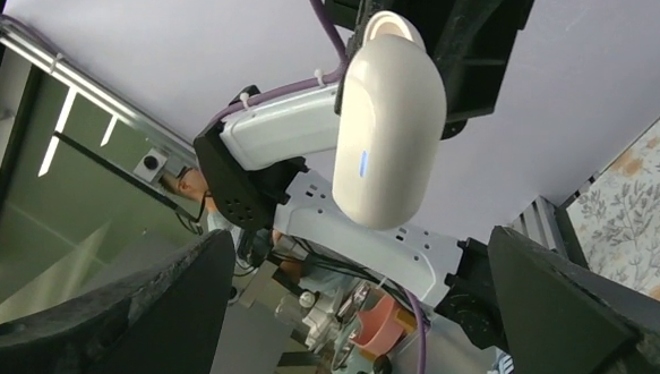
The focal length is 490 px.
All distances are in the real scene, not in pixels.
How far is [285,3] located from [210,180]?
0.373 metres

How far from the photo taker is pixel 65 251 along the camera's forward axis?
3285 mm

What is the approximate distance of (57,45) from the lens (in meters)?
0.887

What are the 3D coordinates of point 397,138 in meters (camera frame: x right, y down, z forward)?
(0.019, -0.013, 0.132)

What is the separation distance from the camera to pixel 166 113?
892mm

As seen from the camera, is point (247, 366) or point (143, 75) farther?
point (247, 366)

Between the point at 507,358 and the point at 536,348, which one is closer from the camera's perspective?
the point at 536,348

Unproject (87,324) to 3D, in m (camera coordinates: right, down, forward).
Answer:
(-0.038, 0.021, 0.079)

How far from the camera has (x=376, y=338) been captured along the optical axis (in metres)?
0.940

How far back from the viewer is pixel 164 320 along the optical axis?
10.1 cm

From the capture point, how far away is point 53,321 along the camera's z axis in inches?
3.22

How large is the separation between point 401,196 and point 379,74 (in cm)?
3.9

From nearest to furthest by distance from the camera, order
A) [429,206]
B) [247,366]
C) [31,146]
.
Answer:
[429,206], [247,366], [31,146]

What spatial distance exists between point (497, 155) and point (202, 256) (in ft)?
2.352

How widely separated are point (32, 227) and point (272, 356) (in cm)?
182.4

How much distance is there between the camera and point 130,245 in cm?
295.6

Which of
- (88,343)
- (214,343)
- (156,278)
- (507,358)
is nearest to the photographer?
(88,343)

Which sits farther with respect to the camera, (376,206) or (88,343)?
(376,206)

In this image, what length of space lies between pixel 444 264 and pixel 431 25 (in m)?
0.315

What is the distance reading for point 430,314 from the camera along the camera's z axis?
0.893 m

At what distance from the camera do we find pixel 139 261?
2.839 meters

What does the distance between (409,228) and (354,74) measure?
0.385 meters

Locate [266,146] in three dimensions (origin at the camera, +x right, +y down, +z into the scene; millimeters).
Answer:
(-57, -37, 451)
